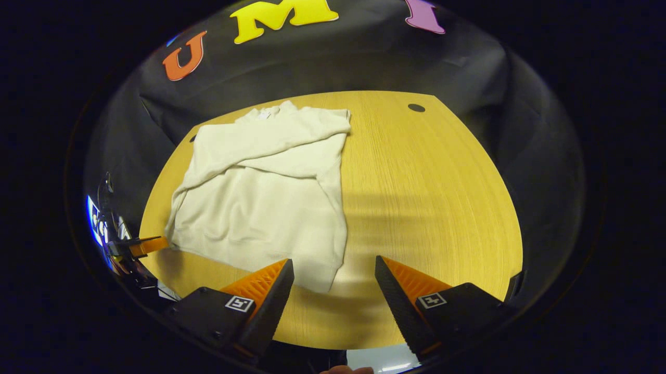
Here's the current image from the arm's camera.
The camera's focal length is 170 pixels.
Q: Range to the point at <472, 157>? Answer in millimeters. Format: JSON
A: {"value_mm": 282}
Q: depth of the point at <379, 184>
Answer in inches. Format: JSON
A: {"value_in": 10.6}
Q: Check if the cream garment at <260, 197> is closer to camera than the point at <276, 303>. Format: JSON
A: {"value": false}
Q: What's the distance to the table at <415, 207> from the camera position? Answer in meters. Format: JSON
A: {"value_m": 0.238}
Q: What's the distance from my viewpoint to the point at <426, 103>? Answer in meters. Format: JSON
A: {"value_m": 0.427}
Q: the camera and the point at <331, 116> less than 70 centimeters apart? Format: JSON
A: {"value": true}
